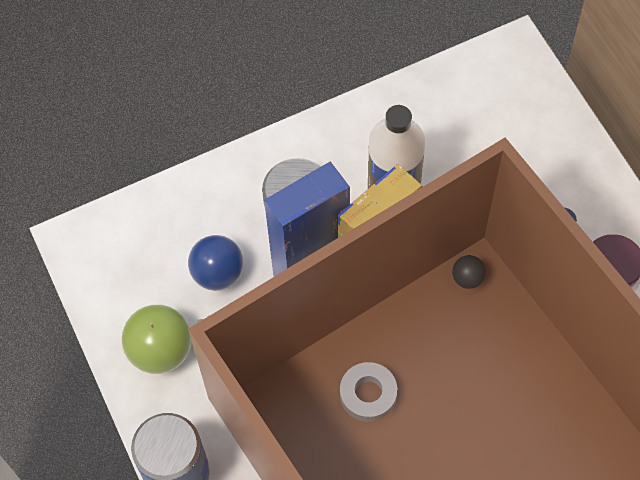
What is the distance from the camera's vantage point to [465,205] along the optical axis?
150.0 centimetres

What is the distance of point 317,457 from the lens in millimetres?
1513

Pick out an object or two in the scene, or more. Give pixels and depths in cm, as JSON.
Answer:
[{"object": "ball", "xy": [215, 262], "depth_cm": 155.4}]

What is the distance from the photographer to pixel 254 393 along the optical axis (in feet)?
5.08

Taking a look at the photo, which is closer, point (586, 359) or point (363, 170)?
point (586, 359)

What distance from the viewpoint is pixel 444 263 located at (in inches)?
63.55

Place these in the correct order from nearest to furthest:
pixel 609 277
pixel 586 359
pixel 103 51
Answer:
pixel 609 277 < pixel 586 359 < pixel 103 51

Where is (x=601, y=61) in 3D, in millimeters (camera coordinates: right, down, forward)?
(394, -250, 1865)

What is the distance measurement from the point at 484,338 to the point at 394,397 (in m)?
0.14

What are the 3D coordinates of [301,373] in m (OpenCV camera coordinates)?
(-0.022, 0.156, 1.557)

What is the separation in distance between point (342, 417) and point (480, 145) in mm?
400

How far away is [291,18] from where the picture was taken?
284.0 centimetres

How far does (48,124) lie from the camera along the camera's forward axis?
273.8 cm

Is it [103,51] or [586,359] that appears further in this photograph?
[103,51]

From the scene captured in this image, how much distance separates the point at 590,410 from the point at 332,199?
0.39 m

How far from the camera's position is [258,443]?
1.34m

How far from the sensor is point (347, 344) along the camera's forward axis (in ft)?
5.16

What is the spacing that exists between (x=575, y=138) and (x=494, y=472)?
1.481 feet
